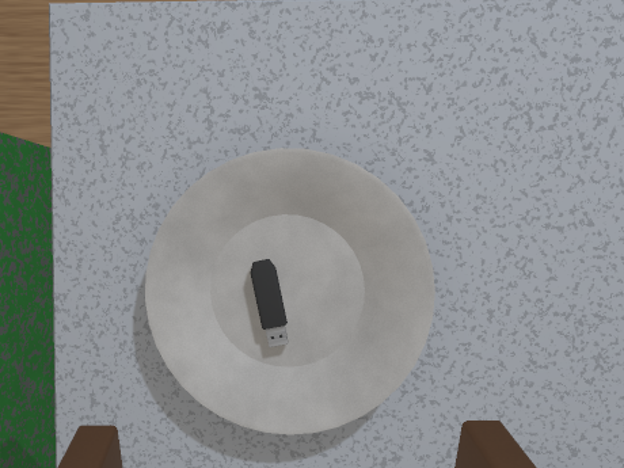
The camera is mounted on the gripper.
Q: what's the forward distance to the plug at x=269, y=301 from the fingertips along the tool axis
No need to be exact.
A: The plug at x=269, y=301 is 15 centimetres ahead.
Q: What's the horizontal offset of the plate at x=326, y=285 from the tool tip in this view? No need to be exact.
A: My estimate is 4 centimetres to the right.
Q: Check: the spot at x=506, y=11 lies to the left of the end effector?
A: No.
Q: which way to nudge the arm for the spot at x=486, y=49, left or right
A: The spot at x=486, y=49? right.
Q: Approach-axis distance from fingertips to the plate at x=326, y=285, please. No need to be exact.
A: Close to 16 centimetres.
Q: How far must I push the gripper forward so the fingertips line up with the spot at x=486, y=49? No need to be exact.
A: Approximately 19 centimetres.
